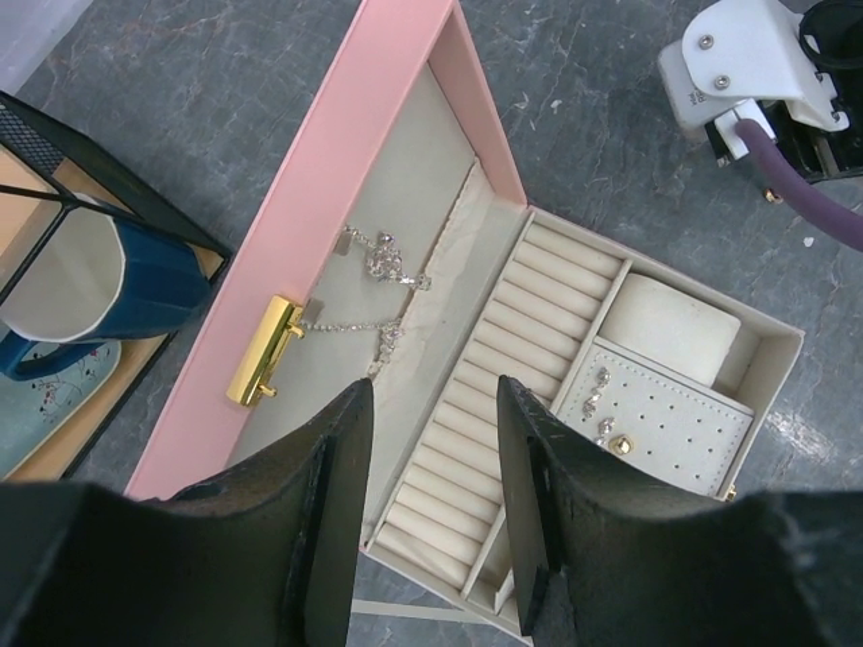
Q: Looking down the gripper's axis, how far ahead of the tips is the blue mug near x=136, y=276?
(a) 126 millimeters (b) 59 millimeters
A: a
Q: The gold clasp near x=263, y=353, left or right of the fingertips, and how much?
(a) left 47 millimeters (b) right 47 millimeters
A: a
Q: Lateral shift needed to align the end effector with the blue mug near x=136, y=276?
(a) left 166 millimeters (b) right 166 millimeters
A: a
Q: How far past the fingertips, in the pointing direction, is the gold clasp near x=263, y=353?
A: 6 millimeters
